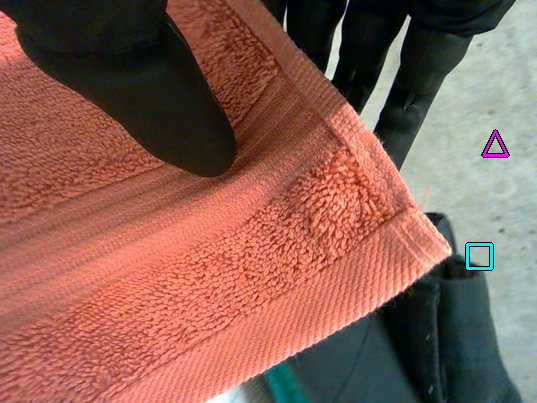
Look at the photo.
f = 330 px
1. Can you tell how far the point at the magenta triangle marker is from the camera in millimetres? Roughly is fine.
~504 mm.
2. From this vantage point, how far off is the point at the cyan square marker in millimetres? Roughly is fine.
~563 mm.
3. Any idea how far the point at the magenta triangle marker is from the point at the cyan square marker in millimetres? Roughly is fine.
~195 mm.
